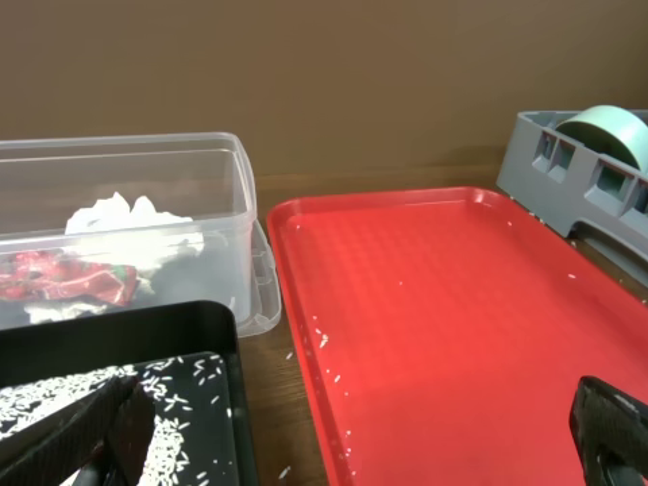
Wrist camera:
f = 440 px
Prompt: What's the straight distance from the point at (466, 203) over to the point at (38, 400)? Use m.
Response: 0.465 m

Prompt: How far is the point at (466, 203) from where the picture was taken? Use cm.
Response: 54.4 cm

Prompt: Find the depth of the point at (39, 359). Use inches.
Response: 11.8 in

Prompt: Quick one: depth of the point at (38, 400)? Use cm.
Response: 29.1 cm

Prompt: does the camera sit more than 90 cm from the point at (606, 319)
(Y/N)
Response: N

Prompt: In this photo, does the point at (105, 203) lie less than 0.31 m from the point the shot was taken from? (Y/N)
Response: N

